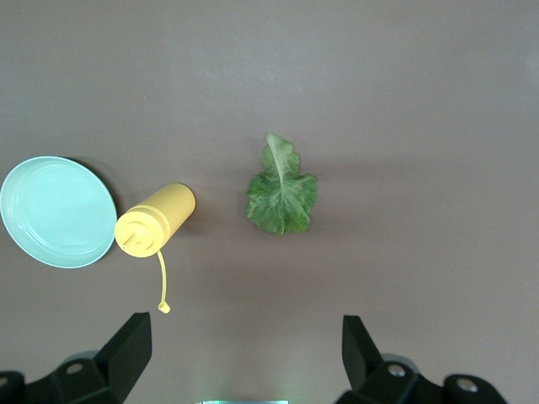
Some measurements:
> Determine the physical width of the green lettuce leaf. Tell me briefly.
The green lettuce leaf: about 11.0 cm.
> the depth at the green lettuce leaf? Tell me briefly.
The green lettuce leaf sits about 53.3 cm away.
